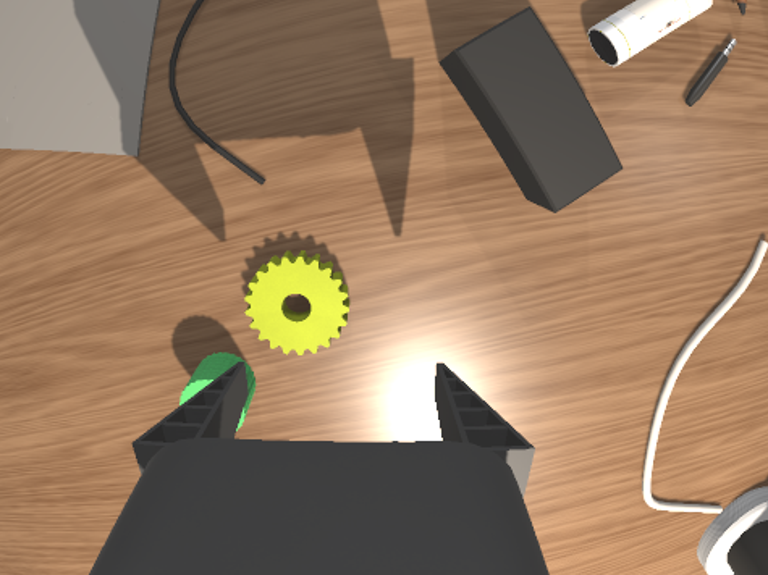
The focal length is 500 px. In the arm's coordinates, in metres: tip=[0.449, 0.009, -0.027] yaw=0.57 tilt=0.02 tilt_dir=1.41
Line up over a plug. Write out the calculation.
Plug: pixel (708, 75)
Spot straight below the gripper: (344, 318)
Offset right in the picture ~ 0.183 m
Offset up in the picture ~ 0.135 m
Picture right, in the arm's axes = (cos(yaw), sin(yaw)) = (cos(0.57), sin(0.57)) = (0.842, 0.540)
Picture up, in the arm's axes = (-sin(yaw), cos(yaw)) = (-0.540, 0.842)
Move = offset right * picture right + offset up * picture up = 0.183 * (0.842, 0.540) + 0.135 * (-0.540, 0.842) = (0.081, 0.212) m
New position = tip + move = (0.449, 0.009) + (0.081, 0.212) = (0.530, 0.221) m
Length of the move = sqrt(0.081**2 + 0.212**2) = 0.227 m
Lined up to begin with (within 0.02 m)? 0.227 >= 0.02, so no
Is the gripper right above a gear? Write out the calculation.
Gear: pixel (291, 322)
Spot straight below the gripper: (344, 318)
Offset right in the picture ~ -0.024 m
Offset up in the picture ~ 0.003 m
Picture right, in the arm's axes = (cos(yaw), sin(yaw)) = (cos(0.57), sin(0.57)) = (0.842, 0.540)
Picture up, in the arm's axes = (-sin(yaw), cos(yaw)) = (-0.540, 0.842)
Move = offset right * picture right + offset up * picture up = -0.024 * (0.842, 0.540) + 0.003 * (-0.540, 0.842) = (-0.022, -0.010) m
New position = tip + move = (0.449, 0.009) + (-0.022, -0.010) = (0.427, -0.001) m
Length of the move = sqrt((-0.022)**2 + (-0.010)**2) = 0.024 m
Lined up (within 0.02 m)? 0.024 >= 0.02, so no
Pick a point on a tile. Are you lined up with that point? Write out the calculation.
Tile: pixel (71, 50)
Spot straight below the gripper: (344, 318)
Offset right in the picture ~ -0.131 m
Offset up in the picture ~ 0.141 m
Picture right, in the arm's axes = (cos(yaw), sin(yaw)) = (cos(0.57), sin(0.57)) = (0.842, 0.540)
Picture up, in the arm's axes = (-sin(yaw), cos(yaw)) = (-0.540, 0.842)
Move = offset right * picture right + offset up * picture up = -0.131 * (0.842, 0.540) + 0.141 * (-0.540, 0.842) = (-0.186, 0.048) m
New position = tip + move = (0.449, 0.009) + (-0.186, 0.048) = (0.263, 0.057) m
Length of the move = sqrt((-0.186)**2 + 0.048**2) = 0.192 m
Lined up (within 0.02 m)? 0.192 >= 0.02, so no
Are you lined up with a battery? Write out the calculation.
Battery: pixel (650, 18)
Spot straight below the gripper: (344, 318)
Offset right in the picture ~ 0.137 m
Offset up in the picture ~ 0.152 m
Picture right, in the arm's axes = (cos(yaw), sin(yaw)) = (cos(0.57), sin(0.57)) = (0.842, 0.540)
Picture up, in the arm's axes = (-sin(yaw), cos(yaw)) = (-0.540, 0.842)
Move = offset right * picture right + offset up * picture up = 0.137 * (0.842, 0.540) + 0.152 * (-0.540, 0.842) = (0.033, 0.202) m
New position = tip + move = (0.449, 0.009) + (0.033, 0.202) = (0.482, 0.211) m
Length of the move = sqrt(0.033**2 + 0.202**2) = 0.205 m
Lined up (within 0.02 m)? 0.205 >= 0.02, so no
